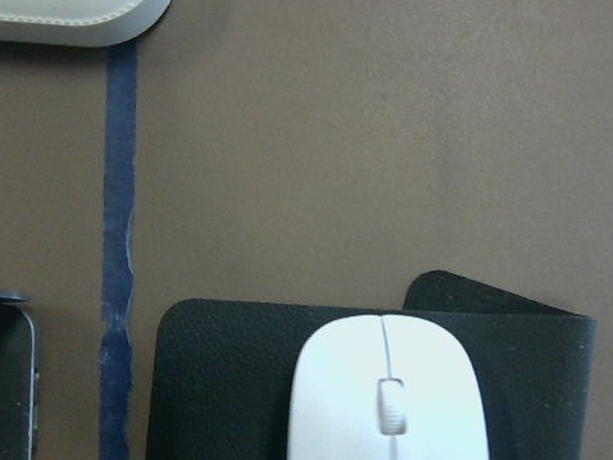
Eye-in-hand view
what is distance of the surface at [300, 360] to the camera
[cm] Roughly 17.2 centimetres.
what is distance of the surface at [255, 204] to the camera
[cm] Roughly 19.7 centimetres.
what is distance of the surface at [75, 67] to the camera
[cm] Roughly 20.5 centimetres.
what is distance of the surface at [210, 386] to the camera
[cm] Roughly 18.4 centimetres.
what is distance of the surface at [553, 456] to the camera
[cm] Roughly 17.8 centimetres.
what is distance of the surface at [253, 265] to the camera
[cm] Roughly 19.4 centimetres.
